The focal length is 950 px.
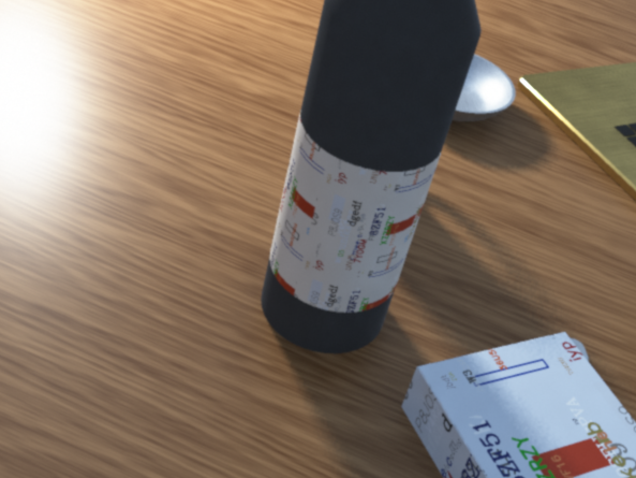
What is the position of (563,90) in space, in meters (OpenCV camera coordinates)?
(0.248, -0.149, 0.944)

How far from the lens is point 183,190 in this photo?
73.3 centimetres

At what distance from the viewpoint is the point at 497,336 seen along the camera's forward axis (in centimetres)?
67.7

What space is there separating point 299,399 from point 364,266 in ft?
0.310

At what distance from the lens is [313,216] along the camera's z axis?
568 mm

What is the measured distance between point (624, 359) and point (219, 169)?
34.4cm

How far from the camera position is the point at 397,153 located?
20.74 inches

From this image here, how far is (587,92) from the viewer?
95.1 cm

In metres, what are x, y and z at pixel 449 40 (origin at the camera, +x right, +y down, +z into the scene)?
(0.069, -0.103, 0.489)

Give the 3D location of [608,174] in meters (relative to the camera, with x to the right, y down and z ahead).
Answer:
(0.268, -0.059, 0.862)

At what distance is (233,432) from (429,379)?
123 mm

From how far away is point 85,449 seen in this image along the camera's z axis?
1.789 ft

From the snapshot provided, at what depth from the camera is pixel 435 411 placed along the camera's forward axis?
0.572m

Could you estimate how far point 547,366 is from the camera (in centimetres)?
60.5

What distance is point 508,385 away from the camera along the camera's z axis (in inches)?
23.11
